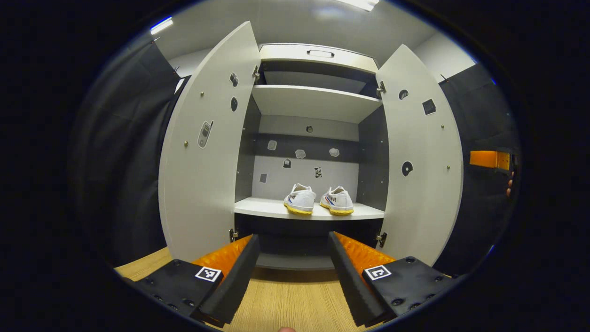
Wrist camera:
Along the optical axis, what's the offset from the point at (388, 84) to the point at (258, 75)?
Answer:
3.1 inches behind.
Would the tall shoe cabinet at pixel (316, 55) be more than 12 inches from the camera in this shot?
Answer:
yes
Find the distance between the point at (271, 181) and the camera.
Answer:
That's 27.5 inches.
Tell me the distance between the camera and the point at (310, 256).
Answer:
19.2 inches or so.
